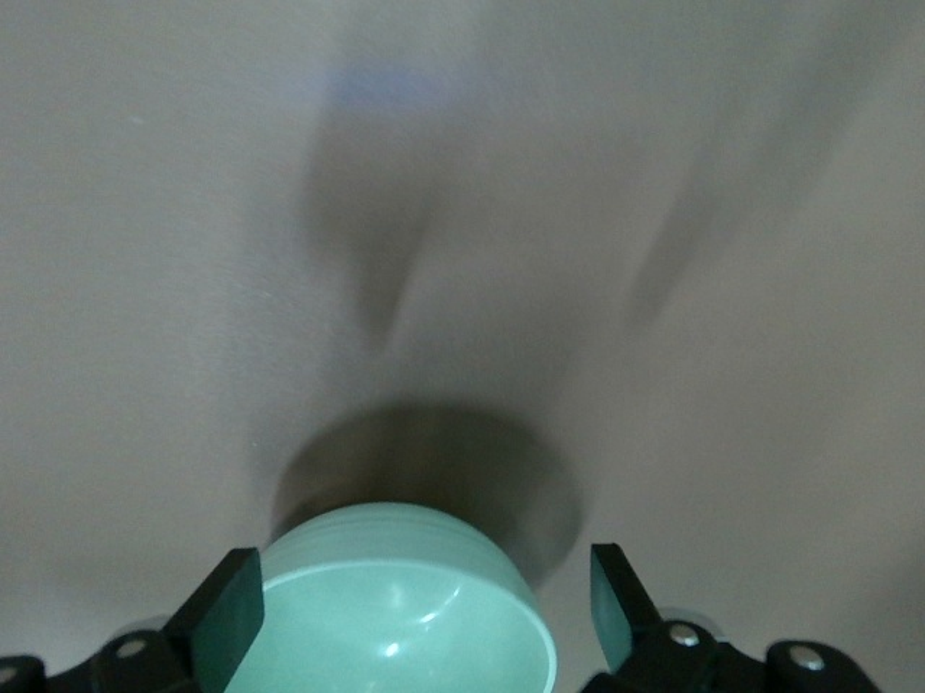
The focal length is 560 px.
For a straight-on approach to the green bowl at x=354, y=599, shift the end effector 37 mm left and 60 mm down.
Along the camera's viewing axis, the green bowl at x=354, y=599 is 245 mm out.
